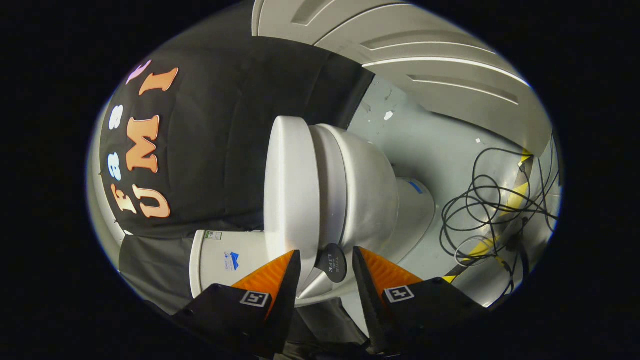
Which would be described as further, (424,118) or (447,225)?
(424,118)

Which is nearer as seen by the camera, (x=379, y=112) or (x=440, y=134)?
(x=440, y=134)

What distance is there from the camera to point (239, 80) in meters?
0.597

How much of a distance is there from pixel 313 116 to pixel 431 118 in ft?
2.274

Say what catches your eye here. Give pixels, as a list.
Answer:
- bowl [367, 193]

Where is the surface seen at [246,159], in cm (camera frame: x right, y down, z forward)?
(-49.0, -19.3, 92.6)

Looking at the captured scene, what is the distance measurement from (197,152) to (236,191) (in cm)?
42.6

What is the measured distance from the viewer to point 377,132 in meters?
0.689

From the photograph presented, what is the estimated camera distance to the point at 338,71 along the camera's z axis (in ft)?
2.491

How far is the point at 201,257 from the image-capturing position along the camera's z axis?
388 mm

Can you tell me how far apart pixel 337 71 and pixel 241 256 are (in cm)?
117.2

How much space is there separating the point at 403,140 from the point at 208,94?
997 mm

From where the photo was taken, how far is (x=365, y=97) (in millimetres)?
790

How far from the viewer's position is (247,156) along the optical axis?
91.6 centimetres

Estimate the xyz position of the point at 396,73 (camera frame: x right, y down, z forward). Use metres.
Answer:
(0.147, -0.266, 0.231)

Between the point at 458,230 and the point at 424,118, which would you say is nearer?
the point at 458,230

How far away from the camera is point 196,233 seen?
1.542 feet

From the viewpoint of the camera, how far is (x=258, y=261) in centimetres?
45.6
